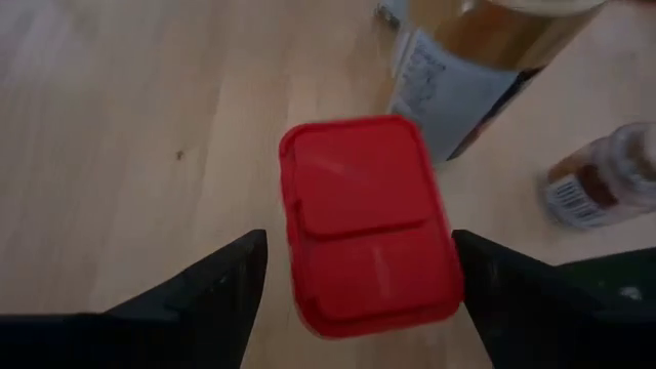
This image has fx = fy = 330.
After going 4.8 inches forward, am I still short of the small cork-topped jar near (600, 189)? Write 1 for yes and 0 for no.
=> 0
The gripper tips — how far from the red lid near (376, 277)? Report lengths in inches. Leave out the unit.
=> 0.8
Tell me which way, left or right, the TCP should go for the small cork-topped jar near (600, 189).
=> right
